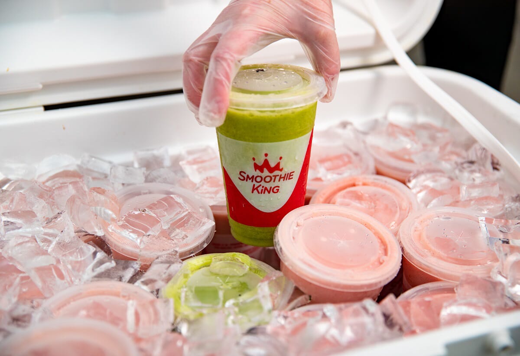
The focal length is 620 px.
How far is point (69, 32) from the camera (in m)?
0.702
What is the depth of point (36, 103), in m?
0.675
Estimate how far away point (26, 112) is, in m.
0.668
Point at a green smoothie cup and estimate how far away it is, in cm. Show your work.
Pixel: (267, 147)
Edges: (251, 244), (281, 64)
Apparent size = √((281 - 251)² + (244 - 64)²) = 182 px
Real size ≈ 15.2 cm
Depth = focal length · real size / apparent size = 620 · 15.2 / 182 = 51.8 cm
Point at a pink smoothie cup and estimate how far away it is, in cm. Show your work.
Pixel: (106, 305)
Edges: (46, 300), (159, 312)
Apparent size = √((159 - 46)² + (312 - 300)²) = 114 px
Real size ≈ 8.7 cm
Depth = focal length · real size / apparent size = 620 · 8.7 / 114 = 47.3 cm
